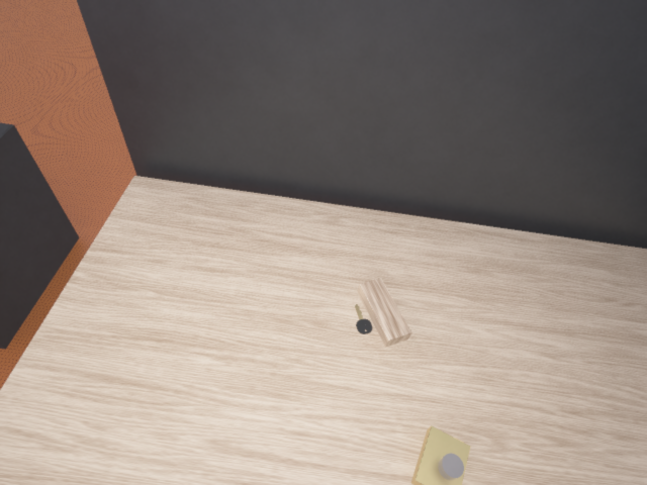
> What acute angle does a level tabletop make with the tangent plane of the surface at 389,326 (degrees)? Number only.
1
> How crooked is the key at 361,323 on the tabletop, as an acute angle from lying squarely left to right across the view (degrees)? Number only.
76
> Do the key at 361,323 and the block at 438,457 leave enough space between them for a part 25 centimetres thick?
No
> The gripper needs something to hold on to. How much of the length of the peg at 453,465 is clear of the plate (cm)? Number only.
2
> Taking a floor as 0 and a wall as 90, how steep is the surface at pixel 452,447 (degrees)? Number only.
0
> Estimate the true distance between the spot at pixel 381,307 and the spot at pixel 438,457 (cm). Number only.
24
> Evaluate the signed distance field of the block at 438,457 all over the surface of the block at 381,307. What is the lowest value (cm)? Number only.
14
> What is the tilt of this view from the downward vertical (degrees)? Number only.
40
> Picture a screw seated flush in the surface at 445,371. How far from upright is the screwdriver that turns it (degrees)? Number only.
0
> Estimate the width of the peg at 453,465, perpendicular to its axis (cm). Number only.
3
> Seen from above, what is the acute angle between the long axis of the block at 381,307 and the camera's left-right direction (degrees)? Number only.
69
